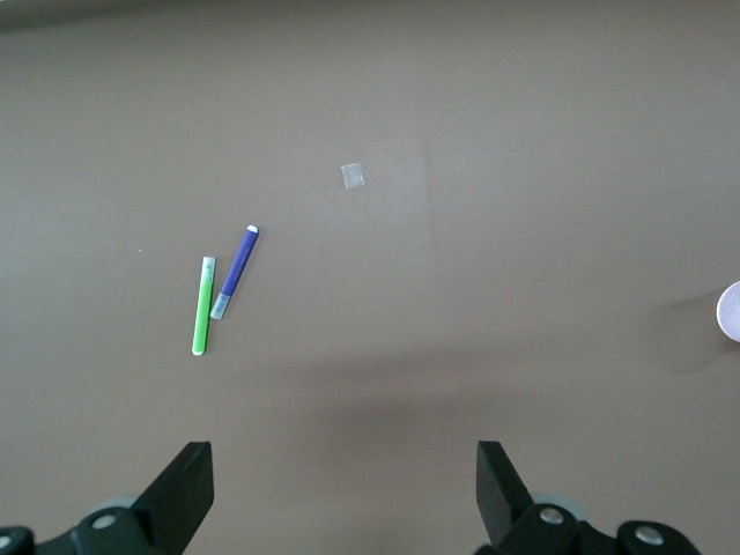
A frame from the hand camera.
Question: How far is the purple pen from where the picture was taken? Roughly is fine. Say it as you would aloud.
Answer: five hundred seventy-four millimetres

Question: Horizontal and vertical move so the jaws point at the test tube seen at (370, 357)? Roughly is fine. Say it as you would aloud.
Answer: can't see any test tube

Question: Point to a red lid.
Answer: not in view

